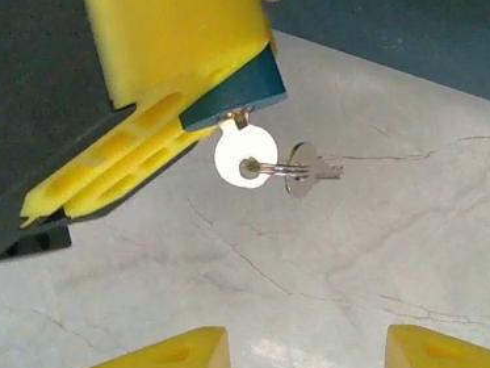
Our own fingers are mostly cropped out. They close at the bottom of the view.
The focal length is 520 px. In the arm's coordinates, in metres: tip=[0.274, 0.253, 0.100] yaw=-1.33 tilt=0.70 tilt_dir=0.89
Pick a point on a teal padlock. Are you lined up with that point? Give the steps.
Teal padlock: at (241, 84)
Where the gripper would land if it went straight down: (427, 279)
Gap right in the image ≈ -0.016 m
Gap up in the image ≈ 0.051 m
Image right, in the arm's axes = (cos(yaw), sin(yaw)) = (cos(-1.33), sin(-1.33)) = (0.238, -0.971)
Image up, in the arm's axes = (-sin(yaw), cos(yaw)) = (0.971, 0.238)
Move = gap right × image right + gap up × image up = -0.016 × (0.238, -0.971) + 0.051 × (0.971, 0.238) = (0.046, 0.028) m
New position = tip + move = (0.274, 0.253) + (0.046, 0.028) = (0.320, 0.281) m
Distance to move = √(0.046² + 0.028²) = 0.054 m
Lined up (within 0.02 m)? 0.054 ≥ 0.02, so no
